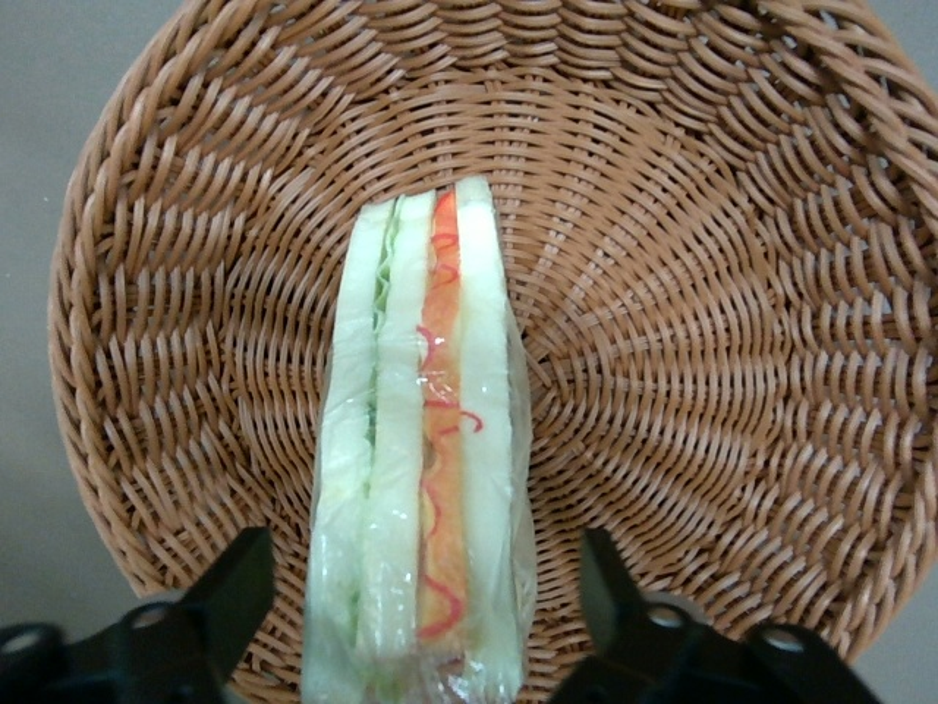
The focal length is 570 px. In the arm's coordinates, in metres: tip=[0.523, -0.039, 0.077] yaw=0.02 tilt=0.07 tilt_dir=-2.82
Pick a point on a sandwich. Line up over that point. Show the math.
Sandwich: at (424, 470)
Going straight down, the gripper lands at: (430, 541)
Gap right in the image ≈ 0.003 m
Gap up in the image ≈ 0.031 m
Image right, in the arm's axes = (cos(yaw), sin(yaw)) = (cos(0.02), sin(0.02)) = (1.000, 0.020)
Image up, in the arm's axes = (-sin(yaw), cos(yaw)) = (-0.020, 1.000)
Move = gap right · image right + gap up · image up = 0.003 · (1.000, 0.020) + 0.031 · (-0.020, 1.000) = (0.002, 0.031) m
Goal = tip + move = (0.523, -0.039) + (0.002, 0.031) = (0.525, -0.008) m
Length of the move = √(0.002² + 0.031²) = 0.031 m
Lined up to begin with (within 0.02 m)? 0.031 ≥ 0.02, so no
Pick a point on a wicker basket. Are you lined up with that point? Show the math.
Wicker basket: at (704, 292)
Going straight down, the gripper lands at: (430, 541)
Gap right in the image ≈ 0.093 m
Gap up in the image ≈ 0.066 m
Image right, in the arm's axes = (cos(yaw), sin(yaw)) = (cos(0.02), sin(0.02)) = (1.000, 0.020)
Image up, in the arm's axes = (-sin(yaw), cos(yaw)) = (-0.020, 1.000)
Move = gap right · image right + gap up · image up = 0.093 · (1.000, 0.020) + 0.066 · (-0.020, 1.000) = (0.092, 0.068) m
Goal = tip + move = (0.523, -0.039) + (0.092, 0.068) = (0.615, 0.029) m
Length of the move = √(0.092² + 0.068²) = 0.114 m
Lined up (within 0.02 m)? 0.114 ≥ 0.02, so no
